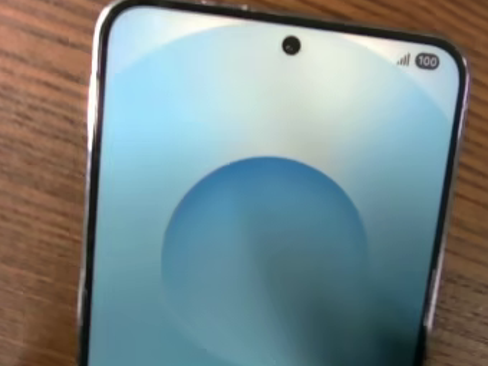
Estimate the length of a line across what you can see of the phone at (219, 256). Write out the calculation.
Real span ≈ 7.7 cm
Edges: (85, 244), (437, 277)
Span in the image = √((437 − 85)² + (277 − 244)²) = 354 px
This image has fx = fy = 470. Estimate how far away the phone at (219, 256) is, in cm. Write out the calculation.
Distance = focal length × real span ÷ span in the image = 470 × 7.7 ÷ 354 = 10.2 cm
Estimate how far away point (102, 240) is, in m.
0.095
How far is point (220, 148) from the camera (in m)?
0.094
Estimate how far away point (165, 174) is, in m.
0.094
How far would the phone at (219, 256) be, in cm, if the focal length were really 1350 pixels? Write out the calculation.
Distance = focal length × real span ÷ span in the image = 1350 × 7.7 ÷ 354 = 29.4 cm
